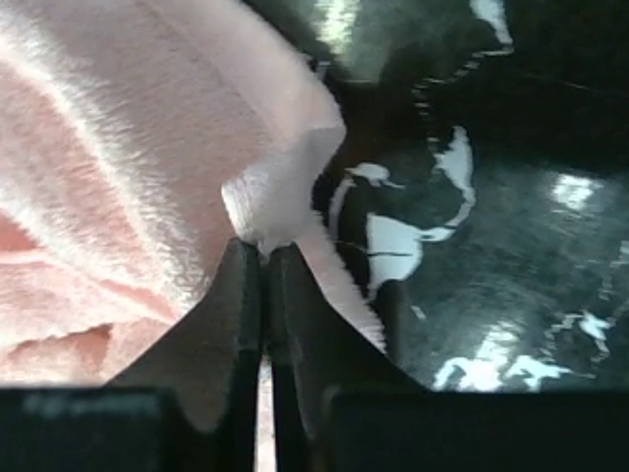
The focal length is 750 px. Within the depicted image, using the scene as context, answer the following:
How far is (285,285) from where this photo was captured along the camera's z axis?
11.5cm

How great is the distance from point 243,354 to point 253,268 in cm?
3.7

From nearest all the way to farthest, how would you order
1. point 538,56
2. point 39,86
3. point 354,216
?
point 538,56, point 39,86, point 354,216

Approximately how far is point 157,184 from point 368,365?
82 mm

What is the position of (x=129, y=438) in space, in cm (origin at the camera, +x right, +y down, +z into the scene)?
(-0.8, 0.9, 3.4)

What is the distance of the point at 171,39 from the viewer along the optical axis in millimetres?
163

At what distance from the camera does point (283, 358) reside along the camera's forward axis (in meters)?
0.09

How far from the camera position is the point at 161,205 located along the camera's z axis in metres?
0.15

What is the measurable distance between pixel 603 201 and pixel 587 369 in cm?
4.3

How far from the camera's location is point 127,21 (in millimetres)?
161

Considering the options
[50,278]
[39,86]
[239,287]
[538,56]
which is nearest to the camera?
[239,287]

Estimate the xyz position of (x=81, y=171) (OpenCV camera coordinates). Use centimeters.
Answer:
(-5.1, -1.4, 16.0)

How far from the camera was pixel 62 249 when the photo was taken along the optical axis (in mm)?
169

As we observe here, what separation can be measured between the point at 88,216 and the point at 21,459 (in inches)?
5.33

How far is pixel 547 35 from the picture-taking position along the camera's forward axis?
0.13 metres

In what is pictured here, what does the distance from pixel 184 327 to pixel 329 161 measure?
80 millimetres

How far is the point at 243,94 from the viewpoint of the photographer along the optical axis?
16.4 centimetres

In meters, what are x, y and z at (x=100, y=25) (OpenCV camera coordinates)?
(-0.047, -0.046, 0.159)

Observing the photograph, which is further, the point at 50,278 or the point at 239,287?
the point at 50,278

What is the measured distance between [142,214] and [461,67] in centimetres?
7.1

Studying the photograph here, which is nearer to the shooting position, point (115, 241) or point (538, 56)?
point (538, 56)

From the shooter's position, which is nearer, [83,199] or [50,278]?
[83,199]

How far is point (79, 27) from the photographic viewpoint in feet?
0.52
